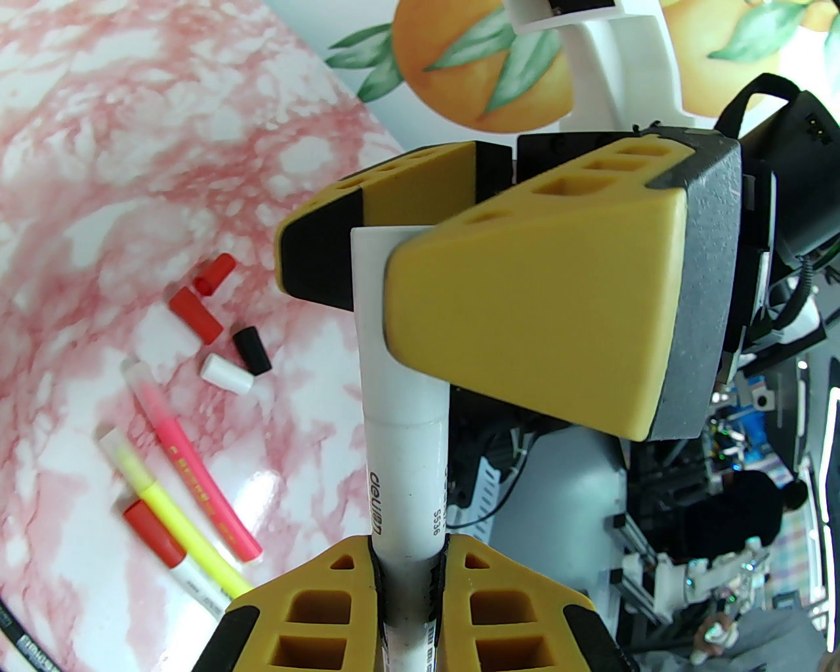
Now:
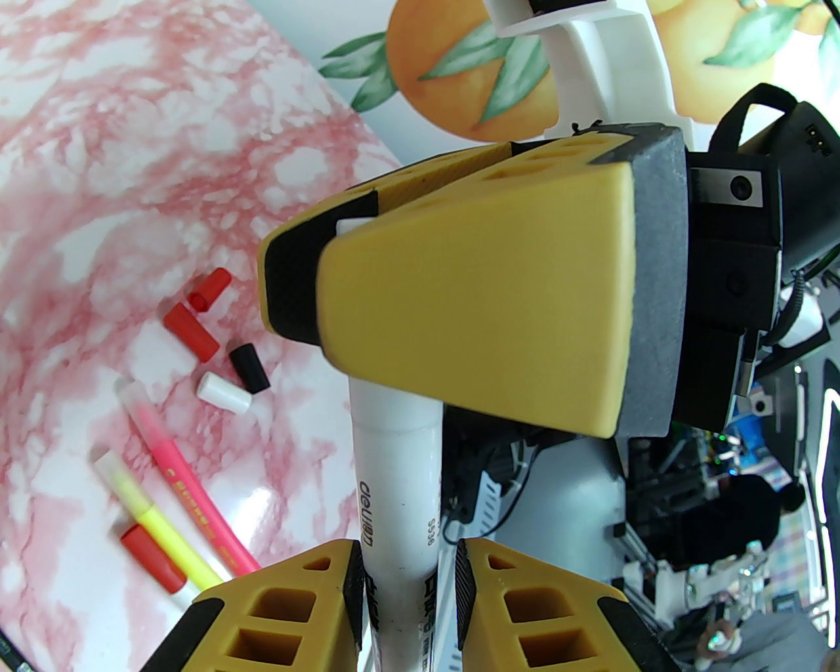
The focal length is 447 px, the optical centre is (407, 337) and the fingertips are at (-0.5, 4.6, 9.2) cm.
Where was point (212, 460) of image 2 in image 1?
[214, 439]
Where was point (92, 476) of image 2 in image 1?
[97, 453]
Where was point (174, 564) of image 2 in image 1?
[174, 538]
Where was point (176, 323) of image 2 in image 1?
[181, 306]
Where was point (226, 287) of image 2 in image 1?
[231, 271]
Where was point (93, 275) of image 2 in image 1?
[101, 260]
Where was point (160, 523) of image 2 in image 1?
[162, 499]
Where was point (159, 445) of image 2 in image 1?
[163, 424]
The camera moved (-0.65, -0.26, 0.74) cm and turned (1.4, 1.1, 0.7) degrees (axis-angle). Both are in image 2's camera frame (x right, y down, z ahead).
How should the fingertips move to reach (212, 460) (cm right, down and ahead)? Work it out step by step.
Same point in image 1: (214, 439)
Lens distortion: small
Without the rotation = (214, 439) rotated by (-1.4, -1.1, -0.7) degrees = (204, 454)
Parallax in x = 204 - 212 = -8 px, too small to triangulate
Depth by eye ≈ 23.2 cm
Right of the camera ≈ -11.3 cm
Down from the camera ≈ 7.1 cm
From the fingertips = (right, down, depth) - fingertips = (-11.3, 7.1, 23.2) - (-0.5, 4.6, 9.2) = (-10.8, 2.5, 14.0) cm
Is that point where the fingertips would close? no
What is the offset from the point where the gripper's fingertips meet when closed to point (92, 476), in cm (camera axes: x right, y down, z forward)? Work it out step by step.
Same point in image 1: (97, 453)
Lens distortion: small
Without the rotation = (97, 453) rotated by (-1.4, -1.1, -0.7) degrees = (83, 470)
Parallax in x = 83 - 92 = -9 px, too small to triangulate
Depth by eye ≈ 17.1 cm
Right of the camera ≈ -15.9 cm
Down from the camera ≈ 7.0 cm
From the fingertips = (right, down, depth) - fingertips = (-15.9, 7.0, 17.1) - (-0.5, 4.6, 9.2) = (-15.4, 2.4, 7.9) cm
Is that point where the fingertips would close? no
